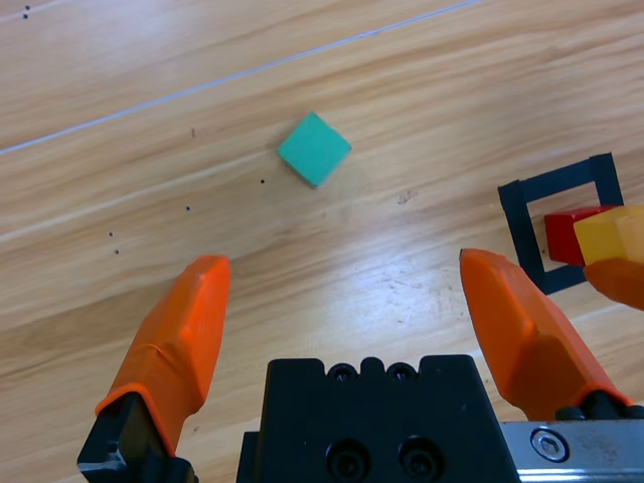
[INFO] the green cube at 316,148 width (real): 4.0 cm
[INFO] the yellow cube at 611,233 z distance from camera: 26.1 cm
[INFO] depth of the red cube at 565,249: 32.0 cm
